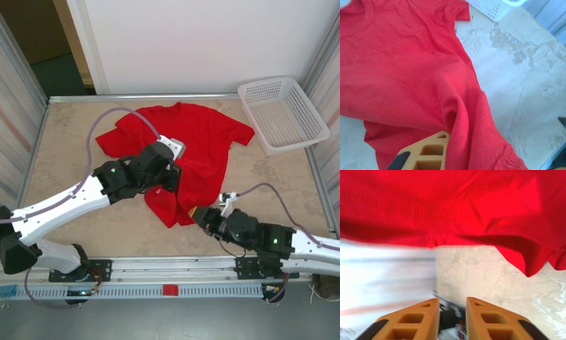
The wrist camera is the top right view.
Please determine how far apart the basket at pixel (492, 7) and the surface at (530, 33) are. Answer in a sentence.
From the basket at pixel (492, 7) to the surface at (530, 33) it is 17.5 cm.
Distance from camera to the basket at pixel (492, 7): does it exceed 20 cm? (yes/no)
yes
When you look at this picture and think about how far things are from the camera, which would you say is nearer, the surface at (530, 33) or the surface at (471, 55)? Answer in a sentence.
Of the surface at (530, 33) and the surface at (471, 55), nearest the camera position is the surface at (471, 55).
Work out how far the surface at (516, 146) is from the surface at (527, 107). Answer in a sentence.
The 3D distance between the surface at (516, 146) and the surface at (527, 107) comes to 10.7 cm.
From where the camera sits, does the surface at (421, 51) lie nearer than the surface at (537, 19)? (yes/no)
yes
